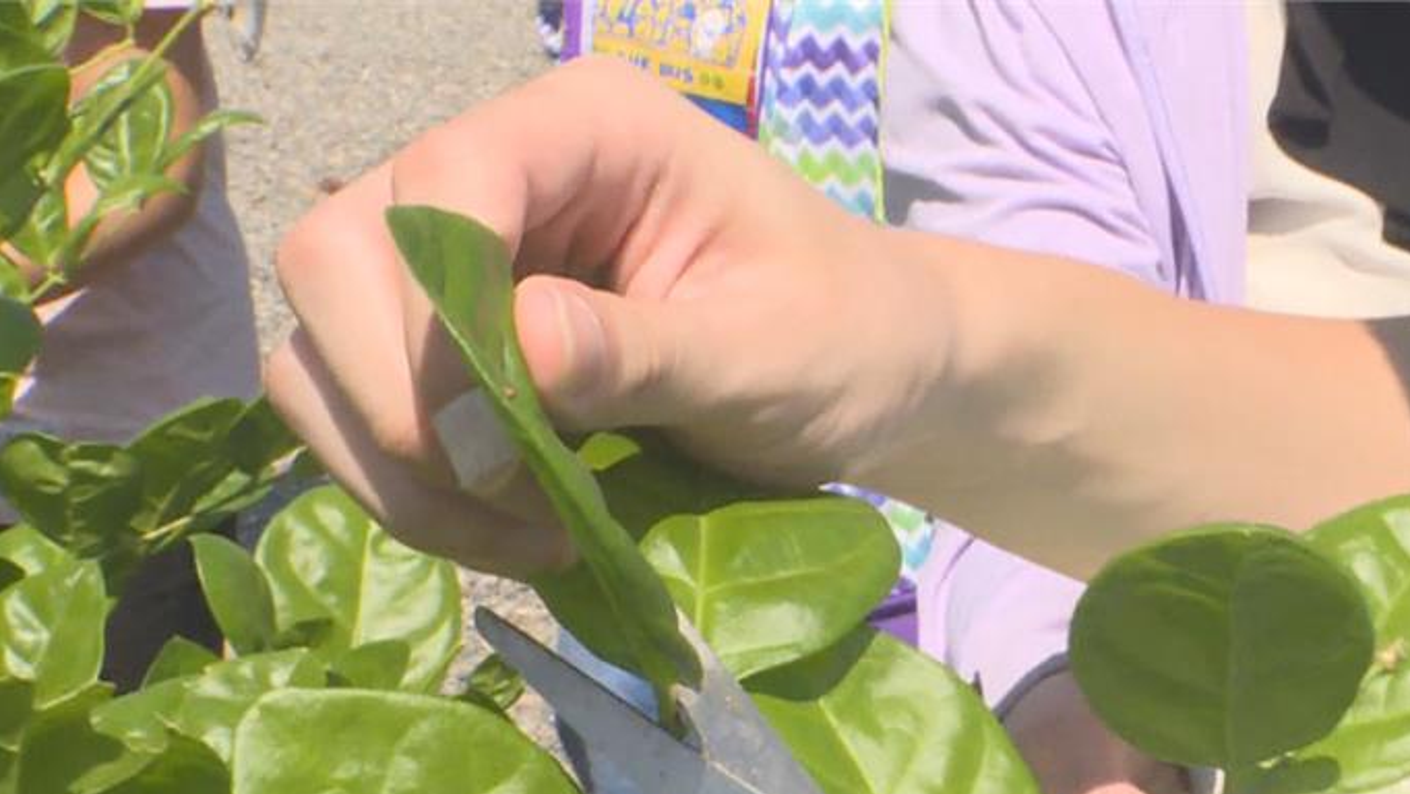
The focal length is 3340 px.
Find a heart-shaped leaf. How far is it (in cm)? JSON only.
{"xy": [513, 400], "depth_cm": 52.5}
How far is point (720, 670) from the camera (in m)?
0.589
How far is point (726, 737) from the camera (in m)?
0.598
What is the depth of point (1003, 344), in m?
0.802
